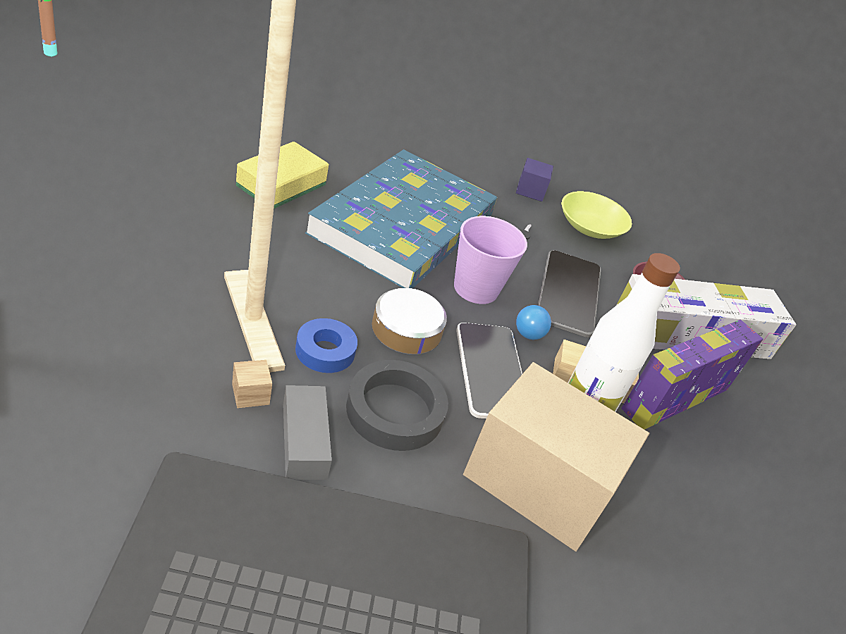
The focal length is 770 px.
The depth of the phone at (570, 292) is 104.0 centimeters.
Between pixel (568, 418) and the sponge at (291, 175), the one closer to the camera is pixel (568, 418).
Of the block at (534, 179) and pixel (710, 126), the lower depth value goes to the block at (534, 179).
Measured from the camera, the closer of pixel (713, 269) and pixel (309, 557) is pixel (309, 557).
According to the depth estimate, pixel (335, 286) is 95.8 centimeters from the camera.
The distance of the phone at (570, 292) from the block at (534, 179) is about 23.5 centimeters.
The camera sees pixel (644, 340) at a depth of 76.5 centimeters.
